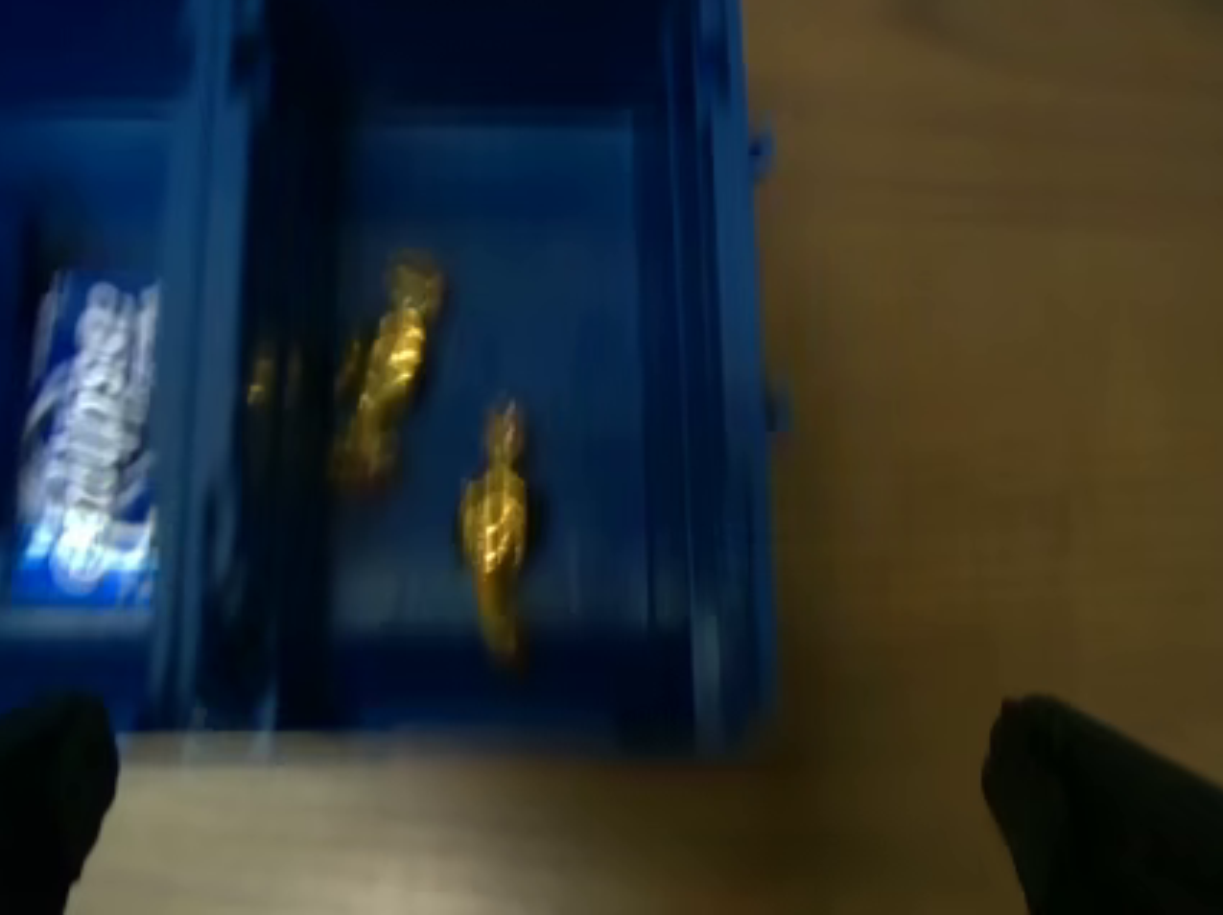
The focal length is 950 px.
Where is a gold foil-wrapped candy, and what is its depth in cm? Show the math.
Position in the image: (395, 366)
Edge pixels: (356, 485), (425, 260)
Size in pixels = sqrt((425 - 356)^2 + (485 - 260)^2) = 235 px
Physical size: about 6.1 cm
Distance = focal length * physical size / size in pixels = 950 * 6.1 / 235 = 24.7 cm
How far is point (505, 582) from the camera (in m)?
0.23
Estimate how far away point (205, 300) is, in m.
0.16
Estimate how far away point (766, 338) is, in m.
0.26
